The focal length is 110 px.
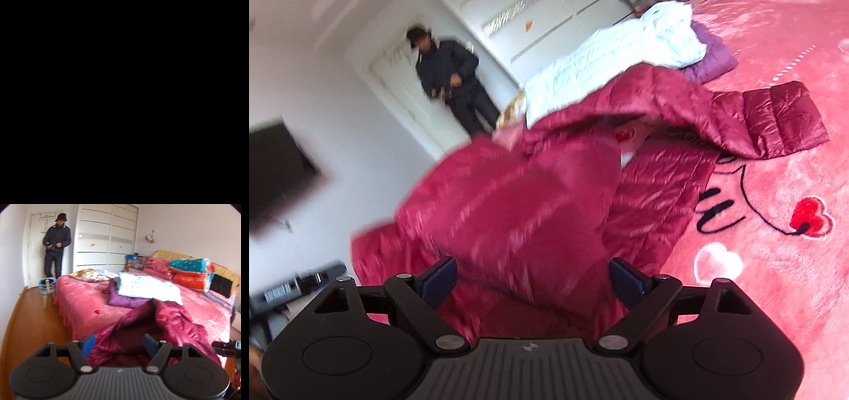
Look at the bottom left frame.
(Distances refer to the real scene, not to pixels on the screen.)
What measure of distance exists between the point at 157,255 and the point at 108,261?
3.671 feet

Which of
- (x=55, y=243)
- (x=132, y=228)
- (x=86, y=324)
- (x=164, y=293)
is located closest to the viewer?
(x=86, y=324)

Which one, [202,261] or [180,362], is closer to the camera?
[180,362]

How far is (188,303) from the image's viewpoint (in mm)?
853

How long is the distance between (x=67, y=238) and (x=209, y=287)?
2.427 meters

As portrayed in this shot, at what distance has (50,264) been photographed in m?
1.720

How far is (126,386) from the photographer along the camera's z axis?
1.81 inches

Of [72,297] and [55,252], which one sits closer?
[72,297]

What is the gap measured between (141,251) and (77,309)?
251.8 cm

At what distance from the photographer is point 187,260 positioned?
4.162 feet

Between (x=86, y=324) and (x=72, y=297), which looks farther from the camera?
(x=72, y=297)

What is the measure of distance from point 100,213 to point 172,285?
92.13 inches

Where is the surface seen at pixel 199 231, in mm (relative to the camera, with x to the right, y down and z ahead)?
(1447, -1432, 1262)

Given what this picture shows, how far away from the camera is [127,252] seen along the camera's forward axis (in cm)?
261.1

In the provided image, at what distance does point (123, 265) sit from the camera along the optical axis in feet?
8.928

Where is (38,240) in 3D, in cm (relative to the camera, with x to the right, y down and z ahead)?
(-177.6, -150.3, 157.2)

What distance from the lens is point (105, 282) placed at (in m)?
1.015

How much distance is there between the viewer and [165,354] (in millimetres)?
76

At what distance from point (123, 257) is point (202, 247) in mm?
1878

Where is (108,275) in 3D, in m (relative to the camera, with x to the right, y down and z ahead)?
(-0.109, -0.326, 1.036)

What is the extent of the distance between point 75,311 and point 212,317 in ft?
3.304

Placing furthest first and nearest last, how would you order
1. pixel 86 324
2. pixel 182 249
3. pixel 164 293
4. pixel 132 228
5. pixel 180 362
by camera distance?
pixel 132 228
pixel 182 249
pixel 164 293
pixel 86 324
pixel 180 362

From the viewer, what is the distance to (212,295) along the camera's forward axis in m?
1.129
